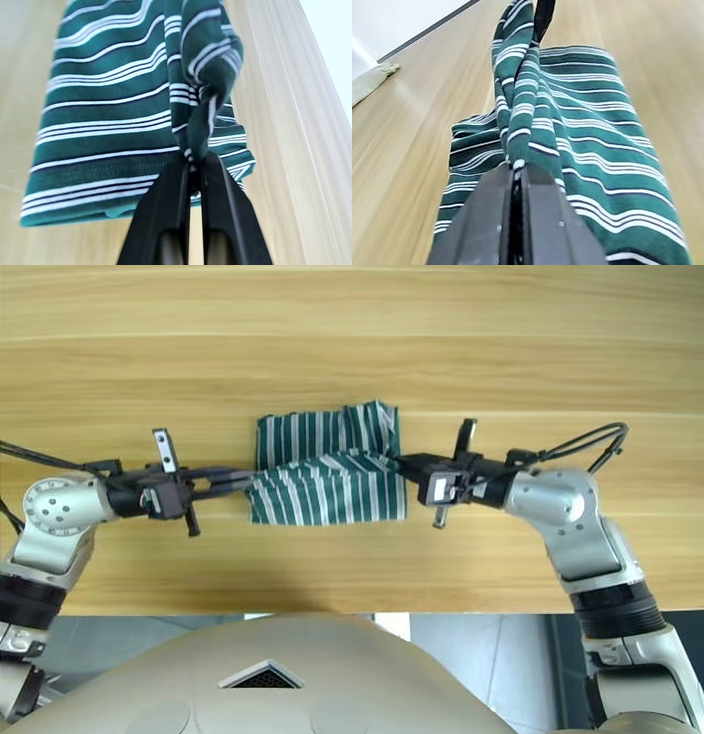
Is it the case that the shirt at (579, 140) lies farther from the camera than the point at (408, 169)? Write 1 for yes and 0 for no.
0
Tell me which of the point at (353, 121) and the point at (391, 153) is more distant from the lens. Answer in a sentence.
Looking at the point at (353, 121) and the point at (391, 153), the one further back is the point at (353, 121).
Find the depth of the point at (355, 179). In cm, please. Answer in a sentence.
The estimated depth of the point at (355, 179) from the camera is 39.6 centimetres.
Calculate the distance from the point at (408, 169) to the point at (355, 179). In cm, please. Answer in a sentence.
In the real scene, the point at (408, 169) and the point at (355, 179) are separated by 12.6 centimetres, point to point.
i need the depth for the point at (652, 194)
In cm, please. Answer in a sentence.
The camera is separated from the point at (652, 194) by 13.5 centimetres.
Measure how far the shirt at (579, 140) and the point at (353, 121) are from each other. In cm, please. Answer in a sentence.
A straight line from the shirt at (579, 140) to the point at (353, 121) would be 64.8 centimetres long.
